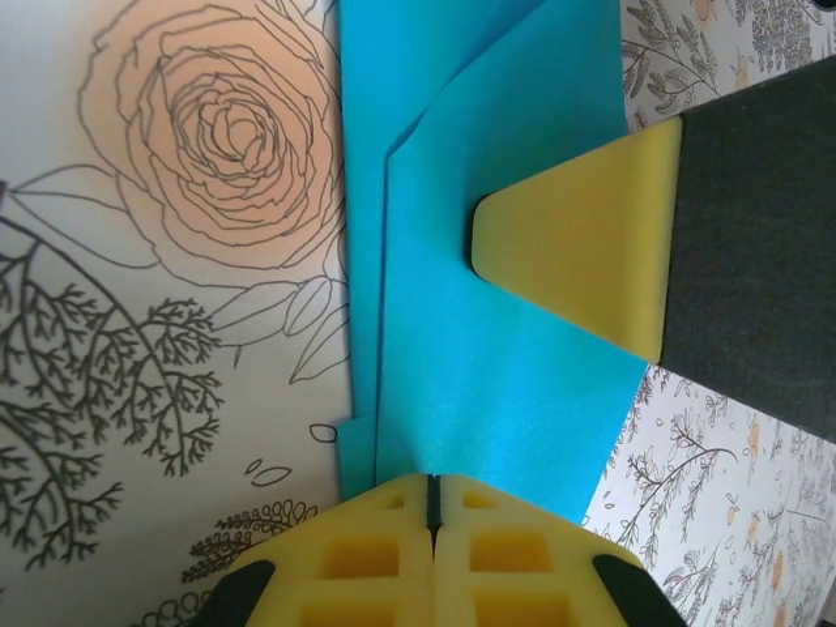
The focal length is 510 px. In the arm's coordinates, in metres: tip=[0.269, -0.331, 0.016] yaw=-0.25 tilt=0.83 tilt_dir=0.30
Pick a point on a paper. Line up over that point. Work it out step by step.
Paper: pixel (497, 393)
Going straight down, the gripper lands at: (422, 496)
Offset right in the image ≈ 0.020 m
Offset up in the image ≈ 0.016 m
Image right, in the arm's axes = (cos(yaw), sin(yaw)) = (cos(-0.25), sin(-0.25)) = (0.969, -0.247)
Image up, in the arm's axes = (-sin(yaw), cos(yaw)) = (0.247, 0.969)
Move = offset right * image right + offset up * image up = 0.020 * (0.969, -0.247) + 0.016 * (0.247, 0.969) = (0.023, 0.011) m
Target = tip + move = (0.269, -0.331) + (0.023, 0.011) = (0.292, -0.320) m
Length of the move = sqrt(0.023^2 + 0.011^2) = 0.025 m
Lined up before moving (within 0.02 m)? 0.025 >= 0.02, so no
